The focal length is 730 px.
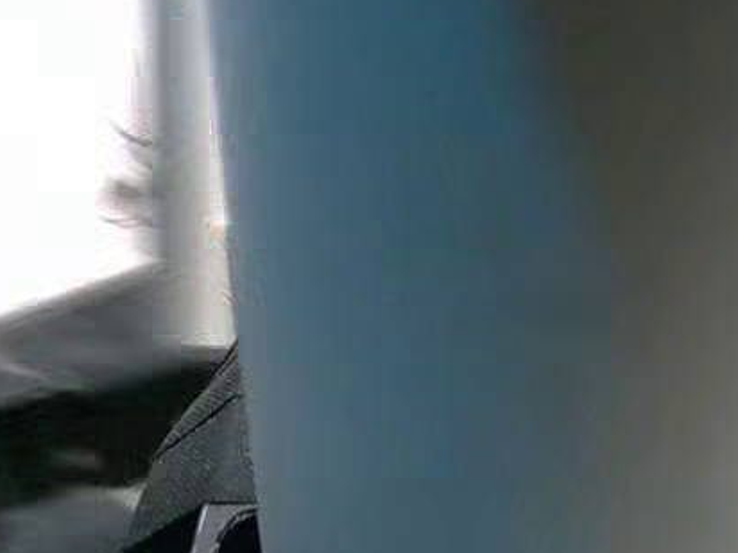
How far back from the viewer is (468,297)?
0.048 meters

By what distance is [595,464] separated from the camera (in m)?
0.053

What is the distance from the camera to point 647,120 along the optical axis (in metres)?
0.041

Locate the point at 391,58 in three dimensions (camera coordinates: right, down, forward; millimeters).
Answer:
(1, -13, 42)

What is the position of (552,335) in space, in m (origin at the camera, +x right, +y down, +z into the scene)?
(0.012, 0.004, 0.048)

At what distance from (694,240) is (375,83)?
2.2 cm

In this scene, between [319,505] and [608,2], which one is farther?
[319,505]

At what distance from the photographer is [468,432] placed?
0.053 meters

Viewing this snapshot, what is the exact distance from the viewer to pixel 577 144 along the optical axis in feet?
0.137

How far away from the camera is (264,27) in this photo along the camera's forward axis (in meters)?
0.047

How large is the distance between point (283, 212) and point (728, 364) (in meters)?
0.032

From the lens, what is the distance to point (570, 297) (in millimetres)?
47

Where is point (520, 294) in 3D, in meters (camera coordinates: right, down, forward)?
(0.010, 0.001, 0.047)

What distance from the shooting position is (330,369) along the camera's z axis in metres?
0.055

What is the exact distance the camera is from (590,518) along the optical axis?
55 mm

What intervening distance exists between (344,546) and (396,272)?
0.087 feet

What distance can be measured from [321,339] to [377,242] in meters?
0.010
